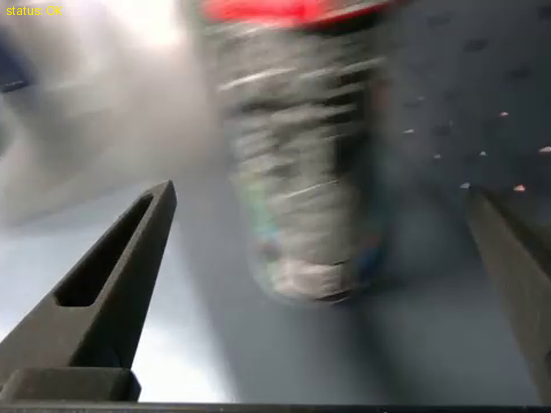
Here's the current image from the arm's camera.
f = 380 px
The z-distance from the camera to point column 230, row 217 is 251 mm.
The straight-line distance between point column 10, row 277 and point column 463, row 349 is 260 mm.
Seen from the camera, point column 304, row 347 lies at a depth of 195 mm.
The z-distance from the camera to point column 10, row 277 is 231 mm.
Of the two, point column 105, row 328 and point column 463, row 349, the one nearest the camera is point column 105, row 328.
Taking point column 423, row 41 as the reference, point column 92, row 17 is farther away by 207 mm.
